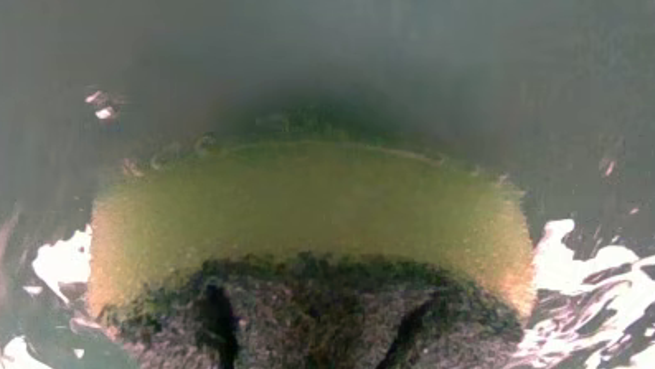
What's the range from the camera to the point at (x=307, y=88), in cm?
It's about 7.1 cm away.
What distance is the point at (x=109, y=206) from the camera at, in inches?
Somewhere near 3.2 in.
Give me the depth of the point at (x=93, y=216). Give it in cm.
It's 7.8 cm away.
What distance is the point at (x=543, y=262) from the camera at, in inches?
The point at (x=543, y=262) sits about 3.2 in away.
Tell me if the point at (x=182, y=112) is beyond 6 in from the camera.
no
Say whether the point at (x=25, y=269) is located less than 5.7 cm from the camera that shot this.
no
